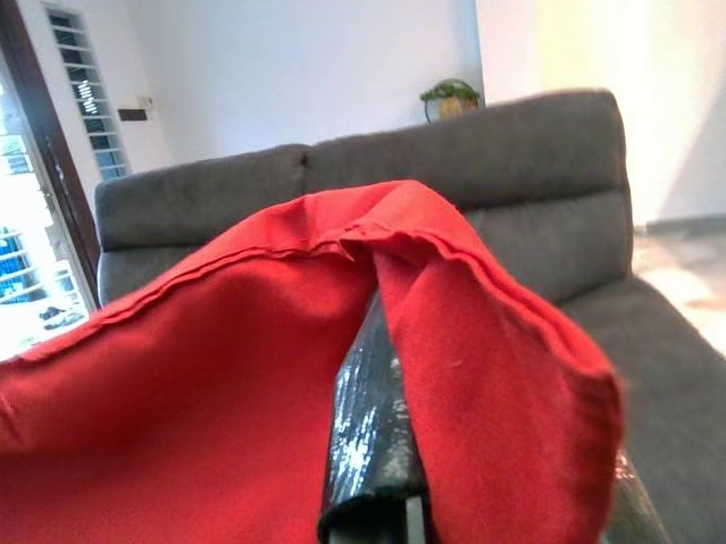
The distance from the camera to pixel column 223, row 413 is 0.089 m.
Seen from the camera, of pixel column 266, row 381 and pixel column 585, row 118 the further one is pixel column 585, row 118.
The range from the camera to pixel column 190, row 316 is 0.086 m.
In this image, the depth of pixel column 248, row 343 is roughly 0.090 m.
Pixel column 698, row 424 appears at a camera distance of 0.525 m.
